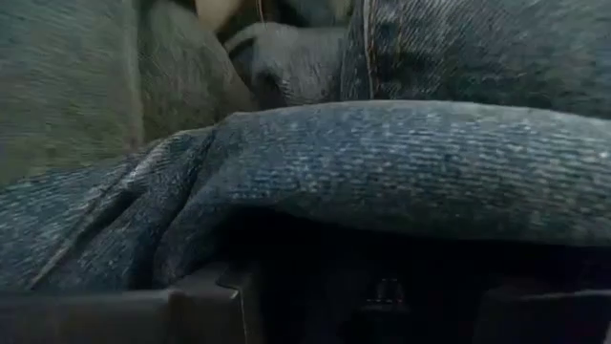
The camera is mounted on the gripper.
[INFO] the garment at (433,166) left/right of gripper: Right
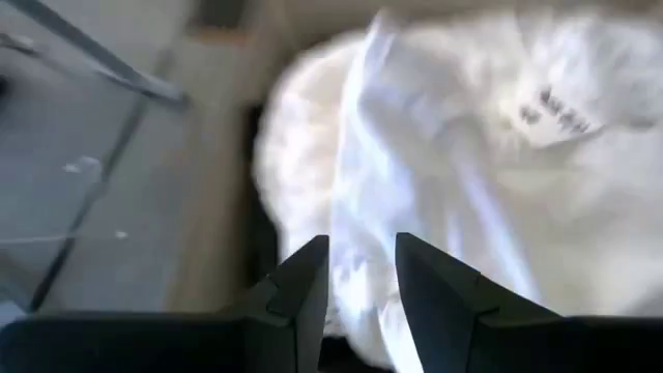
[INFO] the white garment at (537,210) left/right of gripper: Right
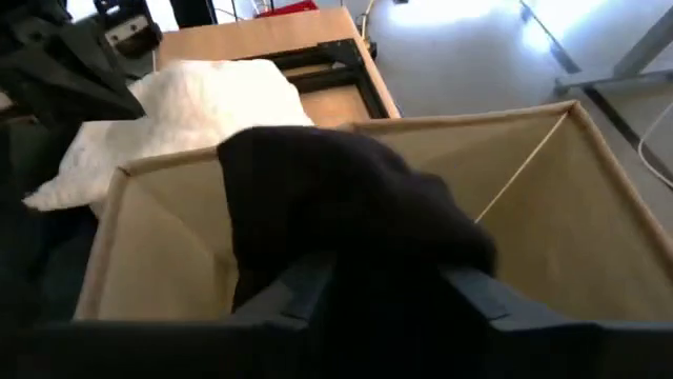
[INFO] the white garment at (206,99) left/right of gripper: Left
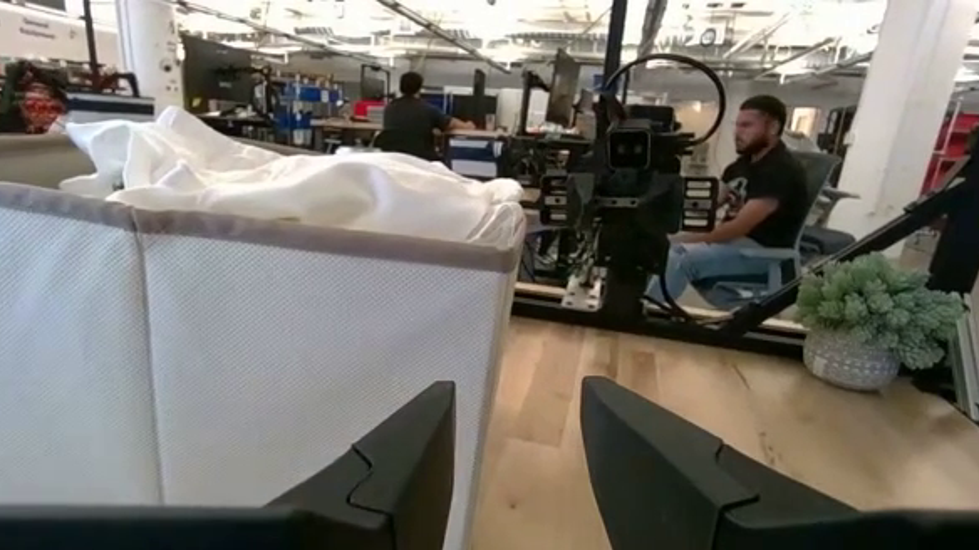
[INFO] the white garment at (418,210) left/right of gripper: Left
